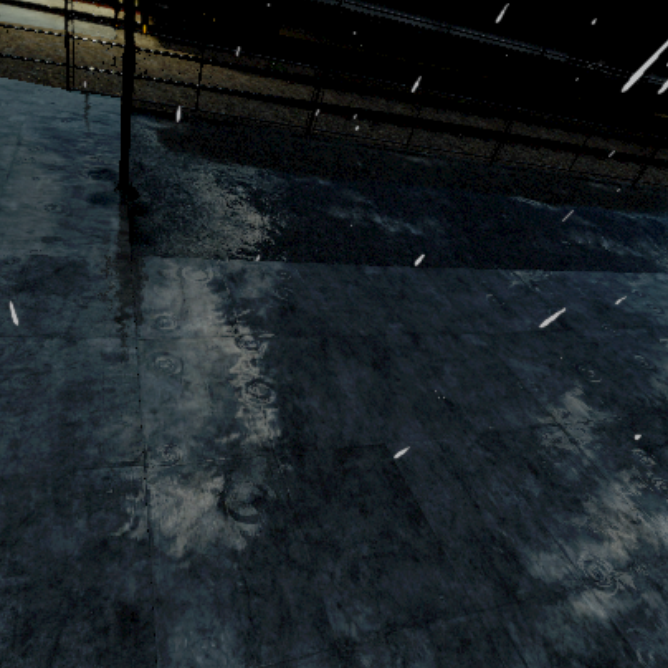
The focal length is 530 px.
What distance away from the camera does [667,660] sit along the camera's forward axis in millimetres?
3263

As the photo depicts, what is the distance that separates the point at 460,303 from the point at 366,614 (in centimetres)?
382

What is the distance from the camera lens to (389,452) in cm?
393

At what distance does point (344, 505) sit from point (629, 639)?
1.83 metres

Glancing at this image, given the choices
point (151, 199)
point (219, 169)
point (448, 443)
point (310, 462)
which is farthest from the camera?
point (219, 169)

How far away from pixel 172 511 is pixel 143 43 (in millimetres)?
12478

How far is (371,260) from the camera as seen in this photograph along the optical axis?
7198 mm

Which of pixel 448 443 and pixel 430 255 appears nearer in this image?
pixel 448 443

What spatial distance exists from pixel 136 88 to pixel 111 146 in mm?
2609

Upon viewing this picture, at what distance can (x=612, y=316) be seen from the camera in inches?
267

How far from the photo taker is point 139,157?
7.40m

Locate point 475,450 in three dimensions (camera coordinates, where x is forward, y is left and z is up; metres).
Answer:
(4.21, -1.08, -0.91)

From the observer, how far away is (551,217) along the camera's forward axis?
32.8 feet

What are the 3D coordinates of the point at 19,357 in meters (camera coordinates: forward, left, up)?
(3.62, 2.26, -0.17)

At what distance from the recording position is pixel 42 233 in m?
4.88

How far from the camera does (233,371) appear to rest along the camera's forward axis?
4132 millimetres

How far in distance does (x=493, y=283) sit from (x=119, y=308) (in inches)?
173

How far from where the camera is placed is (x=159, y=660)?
8.02 feet

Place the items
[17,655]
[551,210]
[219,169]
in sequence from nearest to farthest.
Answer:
[17,655], [219,169], [551,210]

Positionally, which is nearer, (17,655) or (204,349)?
(17,655)

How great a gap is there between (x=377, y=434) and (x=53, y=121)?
6.31m

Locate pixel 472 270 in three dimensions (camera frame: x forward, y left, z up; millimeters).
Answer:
(6771, -1700, 795)
